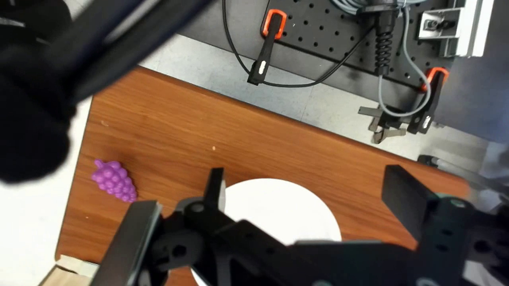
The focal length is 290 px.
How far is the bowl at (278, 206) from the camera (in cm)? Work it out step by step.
Real size ≈ 16.5 cm
Edge pixels: (231, 185), (341, 238)
Size in the image = √((341 − 231)² + (238 − 185)²) = 122 px
Distance = focal length × real size ÷ size in the image = 290 × 16.5 ÷ 122 = 39.2 cm
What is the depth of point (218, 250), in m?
0.093
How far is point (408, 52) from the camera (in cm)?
45.6
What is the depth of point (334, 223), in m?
0.384
